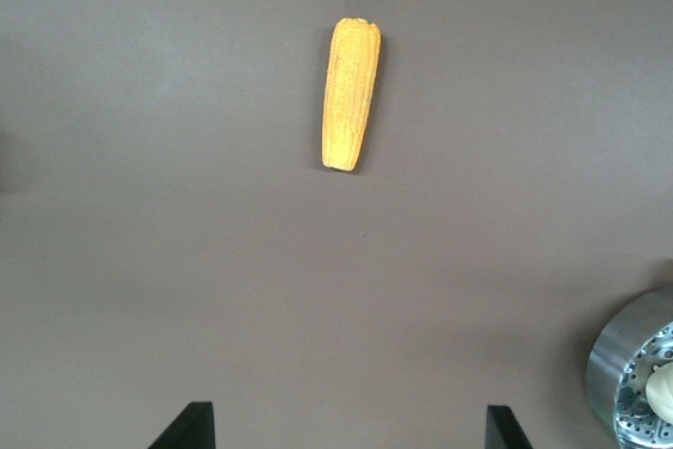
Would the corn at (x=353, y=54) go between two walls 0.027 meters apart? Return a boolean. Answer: false
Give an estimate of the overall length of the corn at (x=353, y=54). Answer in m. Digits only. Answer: 0.152
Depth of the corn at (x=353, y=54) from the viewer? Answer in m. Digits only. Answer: 0.467
